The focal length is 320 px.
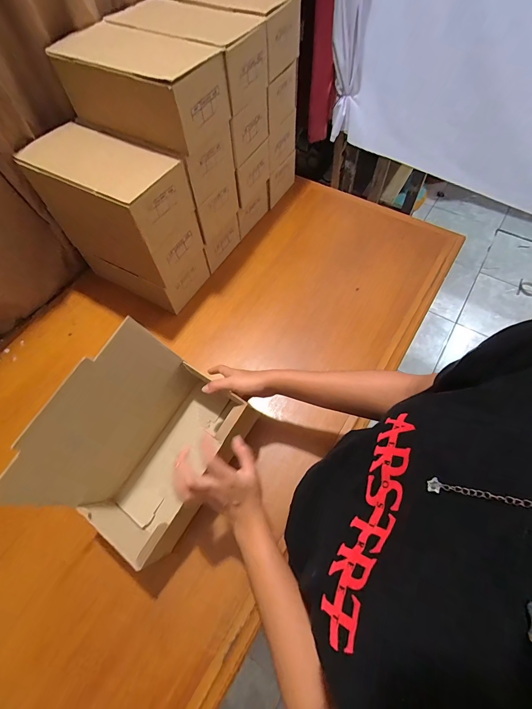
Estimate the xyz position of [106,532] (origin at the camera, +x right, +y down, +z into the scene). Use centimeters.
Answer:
(-22.9, 25.5, 45.5)

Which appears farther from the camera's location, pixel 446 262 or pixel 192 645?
pixel 446 262

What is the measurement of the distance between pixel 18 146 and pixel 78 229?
147 millimetres

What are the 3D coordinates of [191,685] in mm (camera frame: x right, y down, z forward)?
(-105, 466, 448)

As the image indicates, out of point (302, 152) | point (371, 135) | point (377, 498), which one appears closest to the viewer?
point (377, 498)

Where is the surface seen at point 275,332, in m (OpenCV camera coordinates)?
(0.021, -0.051, 0.732)

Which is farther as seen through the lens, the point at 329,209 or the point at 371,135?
the point at 371,135

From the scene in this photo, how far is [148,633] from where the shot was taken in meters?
0.478

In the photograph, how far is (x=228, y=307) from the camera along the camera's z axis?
0.762m

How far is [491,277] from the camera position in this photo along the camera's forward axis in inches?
63.82

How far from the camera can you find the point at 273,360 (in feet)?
2.294

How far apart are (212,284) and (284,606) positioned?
0.652 m

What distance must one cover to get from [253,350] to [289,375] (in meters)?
0.239

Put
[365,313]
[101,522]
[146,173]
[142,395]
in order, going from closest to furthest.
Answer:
1. [101,522]
2. [146,173]
3. [142,395]
4. [365,313]

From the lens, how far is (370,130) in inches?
39.74

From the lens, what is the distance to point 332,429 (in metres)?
0.600

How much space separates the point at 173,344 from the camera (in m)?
0.707

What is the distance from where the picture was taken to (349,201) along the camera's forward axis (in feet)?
2.870

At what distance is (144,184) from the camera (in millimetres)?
505

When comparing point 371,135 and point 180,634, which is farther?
point 371,135

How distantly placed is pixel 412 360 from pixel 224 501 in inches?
51.24

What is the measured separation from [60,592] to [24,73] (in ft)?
2.773

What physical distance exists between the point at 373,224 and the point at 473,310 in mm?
1044
